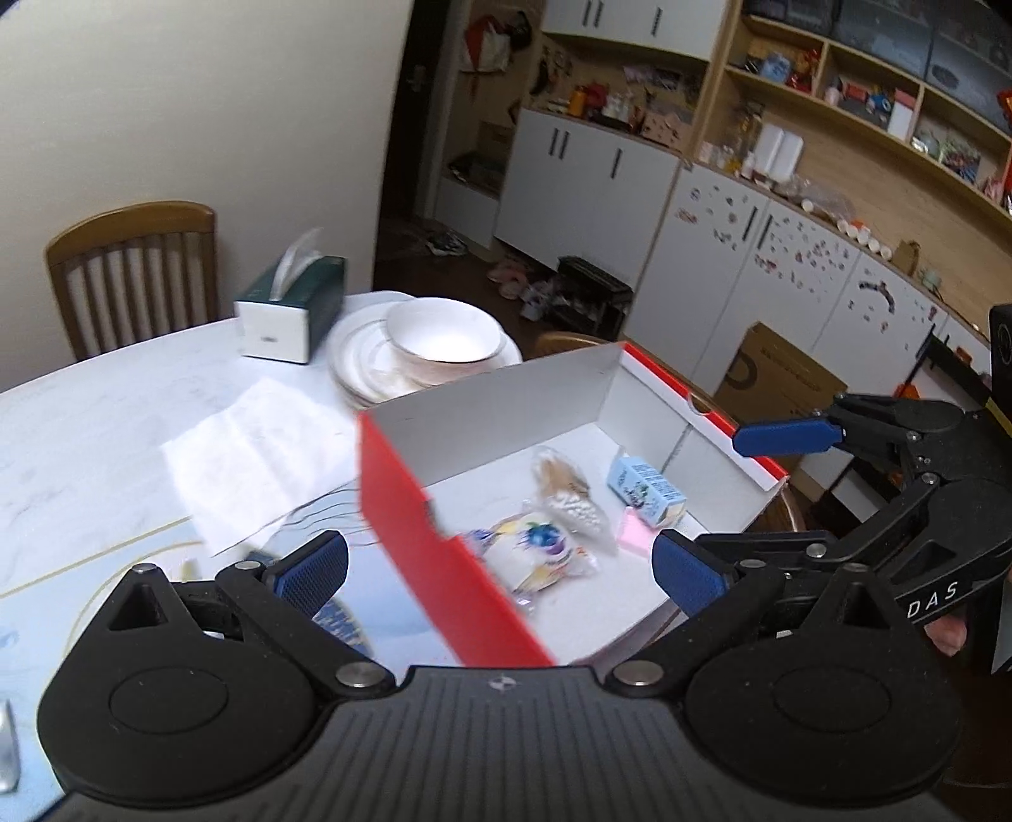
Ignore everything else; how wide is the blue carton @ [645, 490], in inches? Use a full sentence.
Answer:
The width across the blue carton @ [645, 490] works out to 1.6 inches.
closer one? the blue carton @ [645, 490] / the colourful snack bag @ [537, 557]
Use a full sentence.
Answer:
Depth-wise, of the blue carton @ [645, 490] and the colourful snack bag @ [537, 557], the nearer is the colourful snack bag.
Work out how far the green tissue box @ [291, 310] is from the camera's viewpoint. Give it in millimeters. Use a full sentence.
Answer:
In camera coordinates, the green tissue box @ [291, 310] has a depth of 452 millimeters.
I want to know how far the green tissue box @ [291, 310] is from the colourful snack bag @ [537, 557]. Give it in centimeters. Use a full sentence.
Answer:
Measured in 3D, the distance from the green tissue box @ [291, 310] to the colourful snack bag @ [537, 557] is 34.8 centimeters.
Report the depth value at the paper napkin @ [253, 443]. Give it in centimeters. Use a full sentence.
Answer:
The paper napkin @ [253, 443] appears at a camera distance of 39.2 centimeters.
